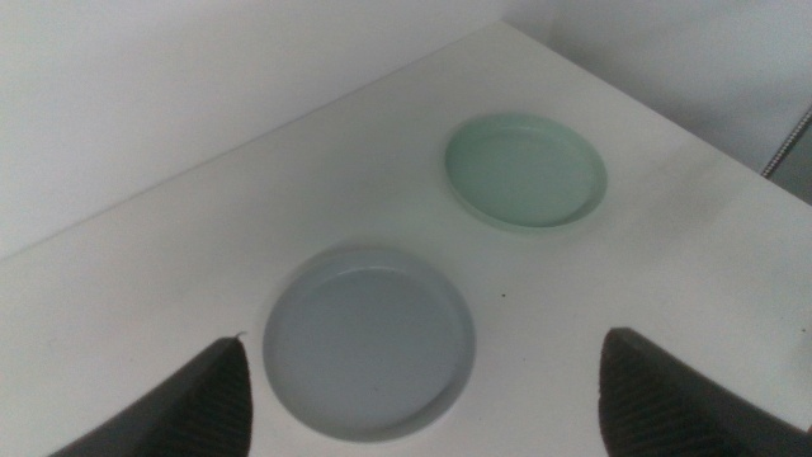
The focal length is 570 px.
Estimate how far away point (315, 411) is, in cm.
48.9
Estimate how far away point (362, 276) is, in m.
0.588
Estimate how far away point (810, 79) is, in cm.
74.3
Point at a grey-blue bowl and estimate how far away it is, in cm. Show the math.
Pixel: (369, 343)
Edges: (307, 425), (430, 267)
Size in the image = √((430 − 307)² + (425 − 267)²) = 200 px
True size ≈ 19.5 cm
Distance = focal length × true size / size in the image = 570 × 19.5 / 200 = 55.6 cm
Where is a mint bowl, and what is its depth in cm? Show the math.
Pixel: (527, 172)
Edges: (447, 146), (603, 193)
Size in the image = √((603 − 447)² + (193 − 146)²) = 163 px
True size ≈ 19.2 cm
Distance = focal length × true size / size in the image = 570 × 19.2 / 163 = 67.1 cm
